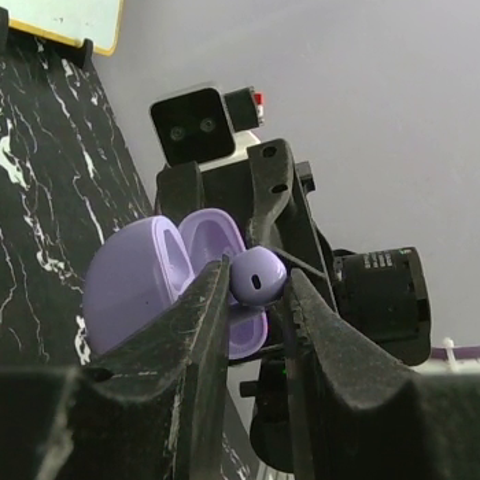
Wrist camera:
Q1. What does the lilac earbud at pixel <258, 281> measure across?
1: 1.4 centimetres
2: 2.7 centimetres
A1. 1: 1.4 centimetres

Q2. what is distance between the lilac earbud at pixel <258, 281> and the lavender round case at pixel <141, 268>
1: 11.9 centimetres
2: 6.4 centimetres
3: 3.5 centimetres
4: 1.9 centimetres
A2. 3: 3.5 centimetres

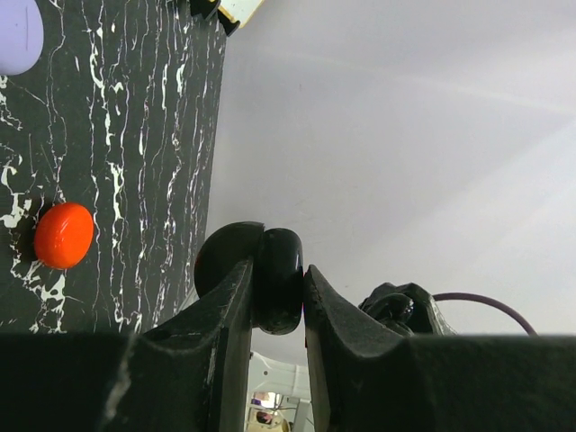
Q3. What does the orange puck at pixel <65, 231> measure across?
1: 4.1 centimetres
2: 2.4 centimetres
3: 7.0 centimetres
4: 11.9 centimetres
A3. 1: 4.1 centimetres

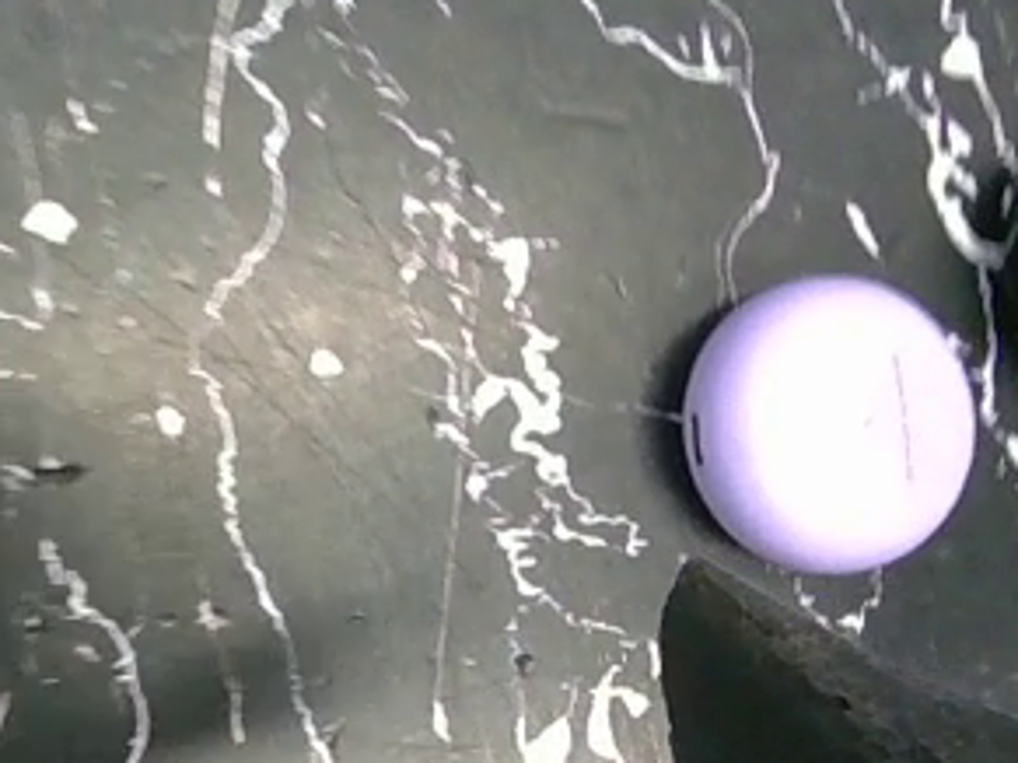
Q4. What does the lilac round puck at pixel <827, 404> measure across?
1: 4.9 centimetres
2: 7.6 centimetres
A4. 1: 4.9 centimetres

